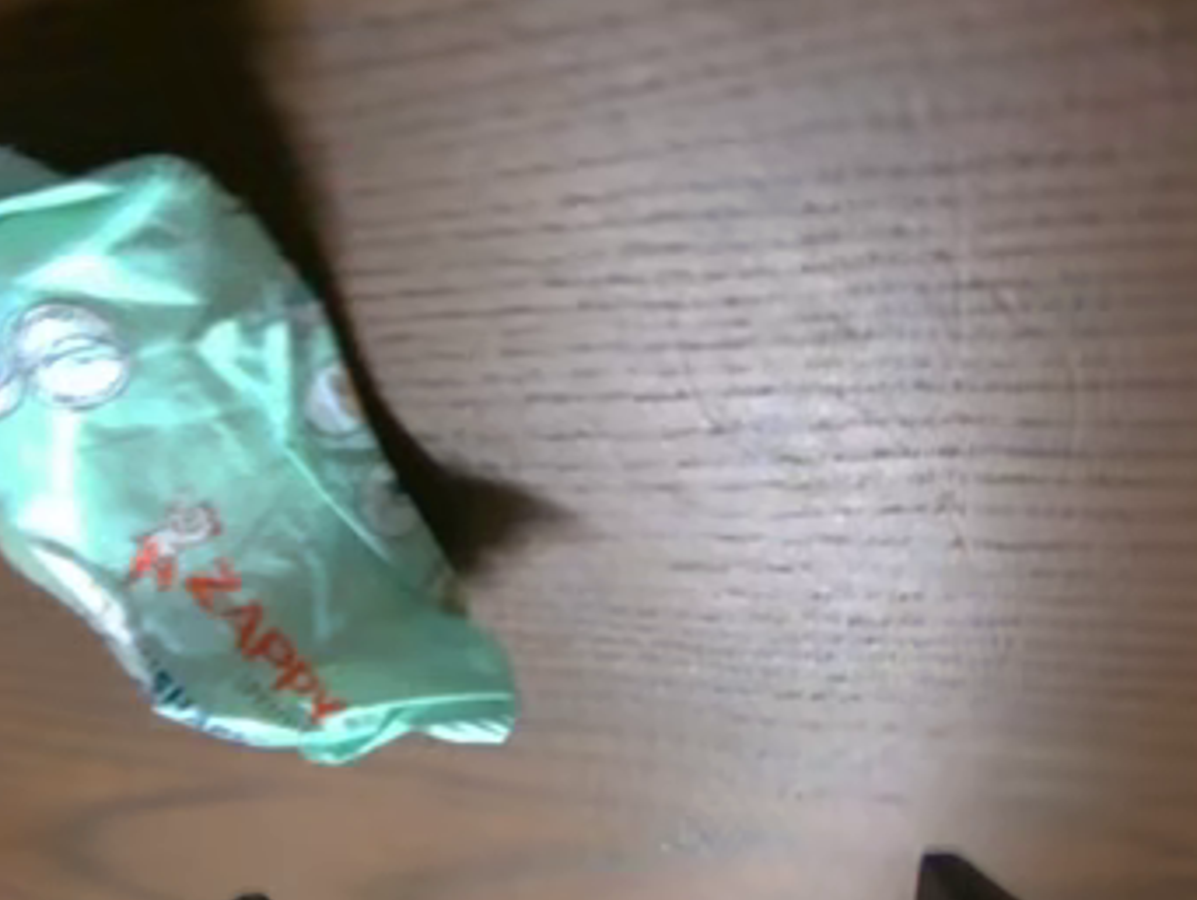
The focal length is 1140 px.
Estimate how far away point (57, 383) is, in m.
0.137
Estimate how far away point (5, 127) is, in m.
0.158
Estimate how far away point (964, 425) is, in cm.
15.1
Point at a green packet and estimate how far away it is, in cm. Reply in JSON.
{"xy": [106, 337], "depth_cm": 13.5}
